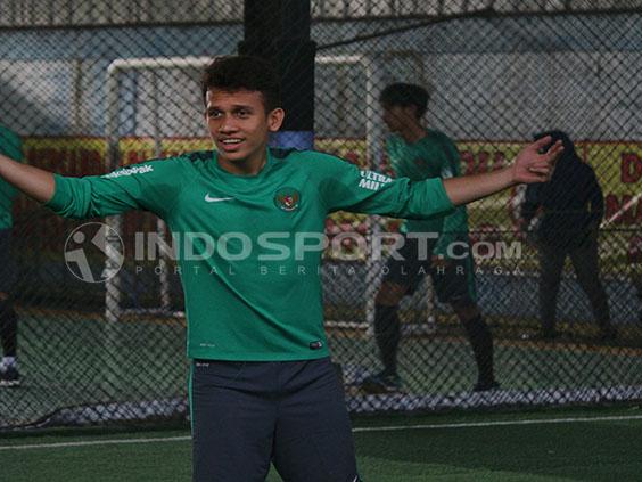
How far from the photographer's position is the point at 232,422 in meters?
9.80

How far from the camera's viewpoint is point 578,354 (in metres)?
22.4

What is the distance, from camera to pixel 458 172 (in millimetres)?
19617

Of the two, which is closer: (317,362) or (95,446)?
(317,362)

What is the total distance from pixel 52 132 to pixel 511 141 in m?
6.74

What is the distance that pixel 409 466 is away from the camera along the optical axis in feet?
52.1

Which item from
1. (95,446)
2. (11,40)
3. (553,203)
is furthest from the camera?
(11,40)

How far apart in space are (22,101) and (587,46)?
28.3ft

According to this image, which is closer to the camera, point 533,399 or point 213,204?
point 213,204

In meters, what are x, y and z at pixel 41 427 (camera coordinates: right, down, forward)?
(-1.46, 0.97, 17.61)

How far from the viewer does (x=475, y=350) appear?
19.7 m

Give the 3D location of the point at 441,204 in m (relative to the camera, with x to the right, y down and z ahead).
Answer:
(0.37, -0.11, 10.43)

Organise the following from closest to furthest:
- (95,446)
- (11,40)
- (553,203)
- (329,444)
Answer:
(329,444), (95,446), (553,203), (11,40)

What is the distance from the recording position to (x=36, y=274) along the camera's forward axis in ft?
88.4

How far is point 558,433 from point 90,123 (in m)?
12.4

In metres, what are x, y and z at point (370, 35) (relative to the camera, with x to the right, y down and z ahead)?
(0.27, -1.12, 18.52)

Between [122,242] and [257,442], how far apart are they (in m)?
16.3

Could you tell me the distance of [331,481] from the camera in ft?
32.5

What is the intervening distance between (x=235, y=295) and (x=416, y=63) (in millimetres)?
13425

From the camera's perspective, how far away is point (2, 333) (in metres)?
20.5

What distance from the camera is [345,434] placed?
32.9ft

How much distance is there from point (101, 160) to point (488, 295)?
6.39 metres

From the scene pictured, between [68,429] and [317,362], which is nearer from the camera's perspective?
[317,362]
